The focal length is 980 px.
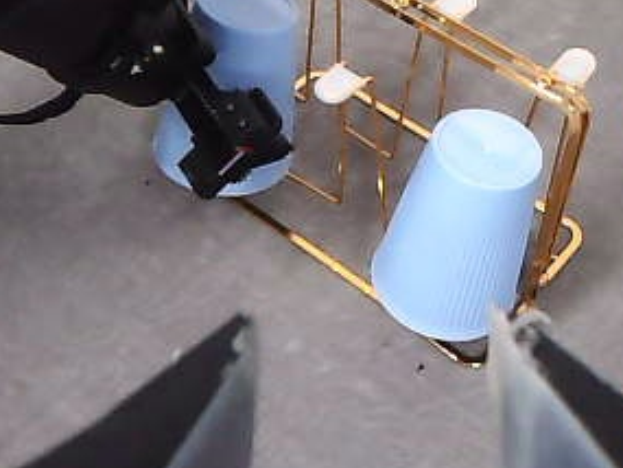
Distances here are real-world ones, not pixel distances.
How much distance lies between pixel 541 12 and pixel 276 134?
32.0cm

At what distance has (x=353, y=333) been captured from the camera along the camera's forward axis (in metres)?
0.575

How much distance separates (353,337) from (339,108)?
17.6 centimetres

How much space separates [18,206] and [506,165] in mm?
318

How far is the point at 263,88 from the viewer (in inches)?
20.42

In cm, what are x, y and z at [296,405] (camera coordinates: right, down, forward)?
(-0.8, 9.3, 54.8)

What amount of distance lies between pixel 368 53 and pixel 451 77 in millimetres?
64

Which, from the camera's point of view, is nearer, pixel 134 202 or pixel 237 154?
pixel 237 154

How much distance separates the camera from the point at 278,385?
0.555m

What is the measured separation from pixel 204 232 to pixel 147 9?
0.197 meters

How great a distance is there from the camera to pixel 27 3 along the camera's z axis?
42.1cm

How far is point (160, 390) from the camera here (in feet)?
0.348

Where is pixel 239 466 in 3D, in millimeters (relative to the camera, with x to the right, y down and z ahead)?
(-8, 26, 116)

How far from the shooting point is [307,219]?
0.621 m

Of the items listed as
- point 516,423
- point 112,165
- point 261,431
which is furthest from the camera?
point 112,165

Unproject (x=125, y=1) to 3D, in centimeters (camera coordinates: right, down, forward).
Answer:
(-8.2, -10.3, 43.5)

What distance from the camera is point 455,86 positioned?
690 mm

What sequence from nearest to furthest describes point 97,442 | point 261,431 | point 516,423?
point 97,442
point 516,423
point 261,431

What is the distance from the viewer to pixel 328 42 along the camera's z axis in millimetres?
713

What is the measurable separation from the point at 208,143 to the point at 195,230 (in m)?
0.125

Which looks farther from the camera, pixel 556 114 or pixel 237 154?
pixel 556 114

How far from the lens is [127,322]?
22.75 inches

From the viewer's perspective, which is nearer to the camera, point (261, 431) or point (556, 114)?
point (261, 431)
